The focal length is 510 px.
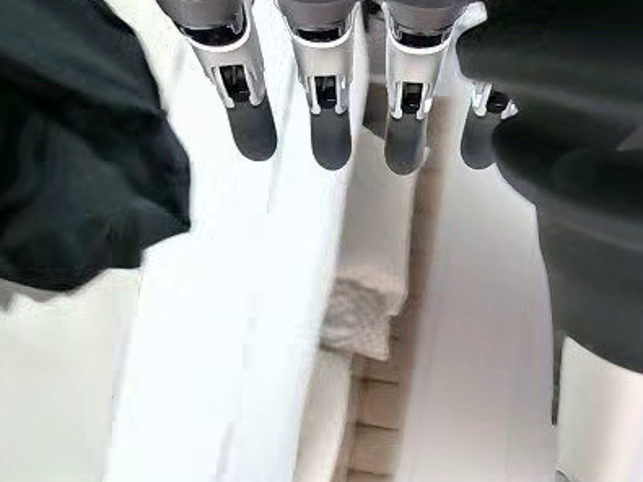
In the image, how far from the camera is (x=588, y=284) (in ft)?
0.193

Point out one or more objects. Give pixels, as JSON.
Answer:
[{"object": "garment", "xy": [7, 126]}]

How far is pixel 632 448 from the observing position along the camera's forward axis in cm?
6.4

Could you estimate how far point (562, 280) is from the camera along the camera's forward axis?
63 mm

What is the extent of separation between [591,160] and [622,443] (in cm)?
3.9

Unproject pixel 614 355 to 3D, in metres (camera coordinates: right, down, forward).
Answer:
(0.037, 0.014, 0.060)

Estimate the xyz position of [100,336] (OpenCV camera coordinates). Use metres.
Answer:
(-0.220, 0.097, 0.533)

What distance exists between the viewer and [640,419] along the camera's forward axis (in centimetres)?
6.2

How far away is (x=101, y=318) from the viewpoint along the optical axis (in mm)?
529

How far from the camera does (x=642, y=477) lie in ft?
0.213

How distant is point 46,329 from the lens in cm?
46.1

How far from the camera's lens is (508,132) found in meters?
0.065

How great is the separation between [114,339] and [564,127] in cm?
56.8

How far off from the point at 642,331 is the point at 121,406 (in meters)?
0.616

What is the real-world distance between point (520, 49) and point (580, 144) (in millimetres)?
12
